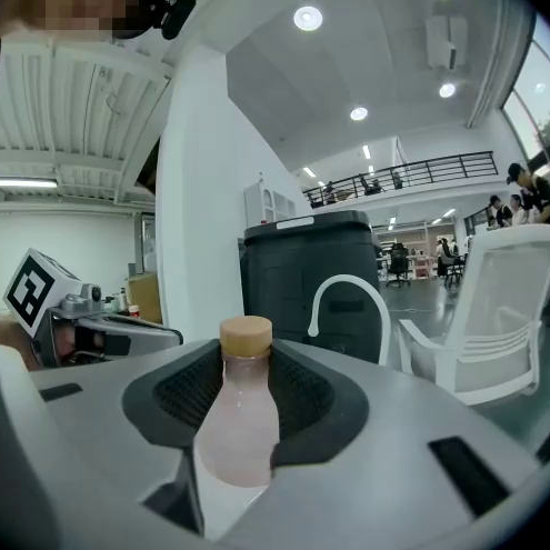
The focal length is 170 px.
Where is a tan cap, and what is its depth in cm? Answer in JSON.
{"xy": [247, 336], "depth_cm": 9.7}
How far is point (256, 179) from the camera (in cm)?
215.5
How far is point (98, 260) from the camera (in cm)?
274.7
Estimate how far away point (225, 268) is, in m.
0.623
